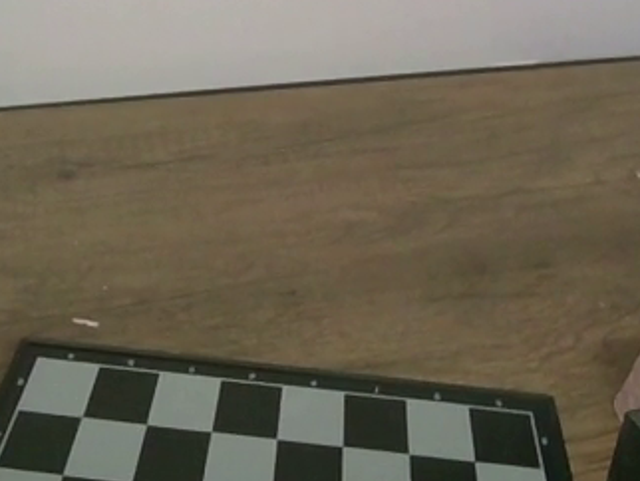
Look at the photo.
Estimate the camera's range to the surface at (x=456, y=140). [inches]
24.5 in.

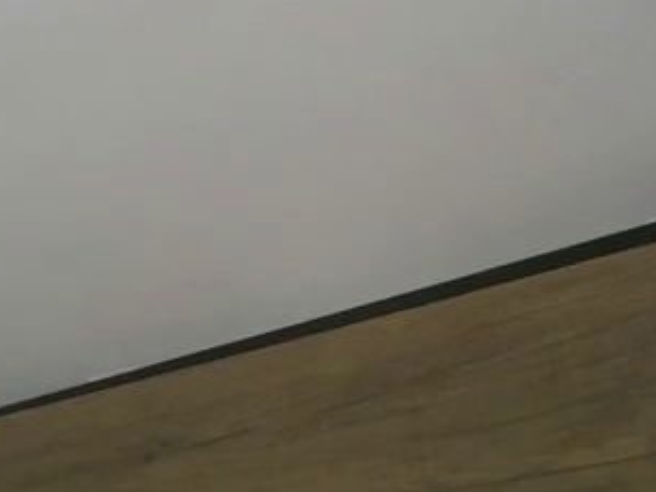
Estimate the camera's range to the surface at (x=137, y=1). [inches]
21.9 in.

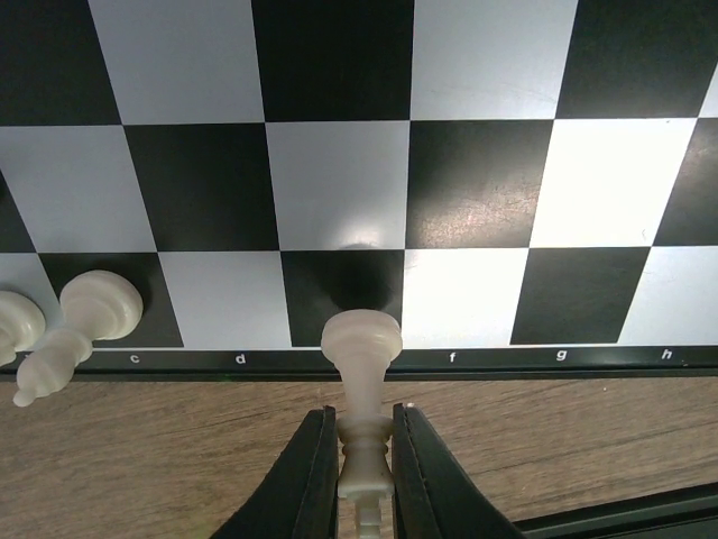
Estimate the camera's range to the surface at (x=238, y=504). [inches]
7.8 in.

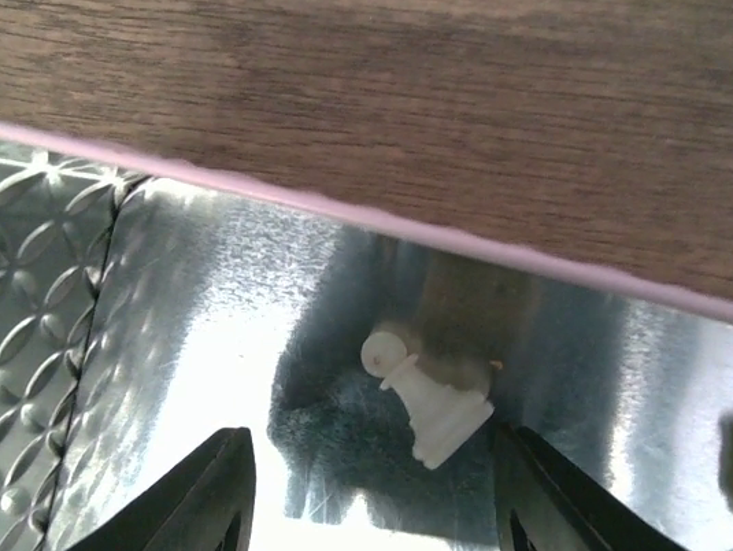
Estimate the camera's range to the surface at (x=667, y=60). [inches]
3.8 in.

